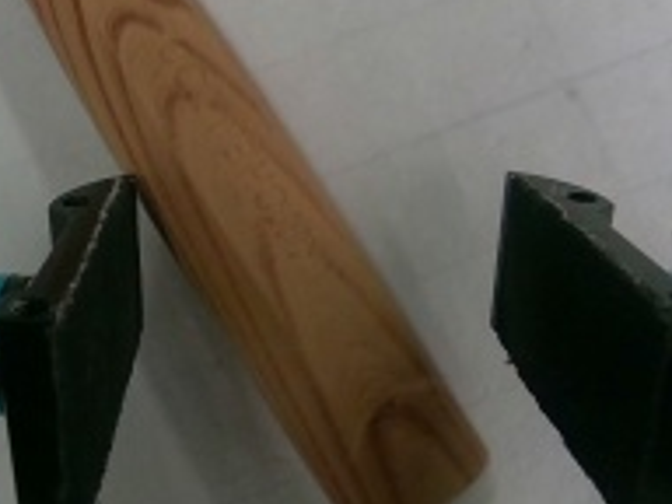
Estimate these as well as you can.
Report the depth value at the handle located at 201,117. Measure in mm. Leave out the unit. 95
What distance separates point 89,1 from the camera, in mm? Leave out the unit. 96
